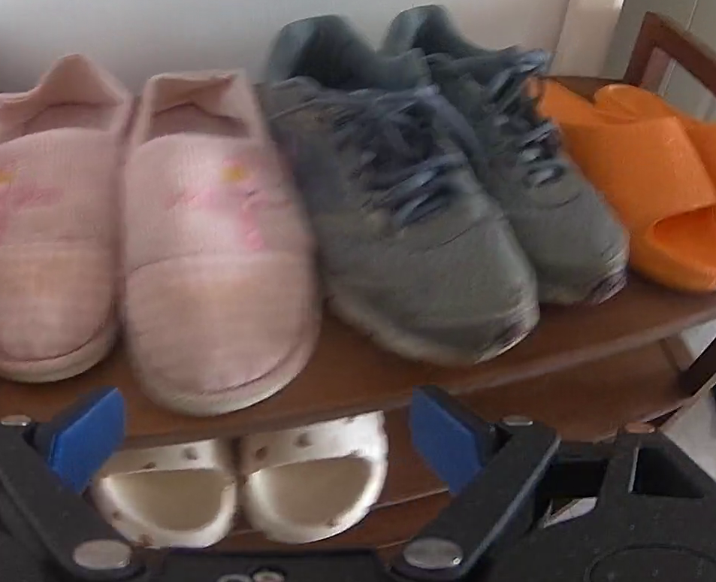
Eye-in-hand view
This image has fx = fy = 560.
farther object (pixel column 370, row 188 | pixel column 178, row 28) = Pixel column 178, row 28
camera-to-pixel column 332, row 296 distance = 0.29 meters
pixel column 180, row 267 depth estimate = 0.24 meters
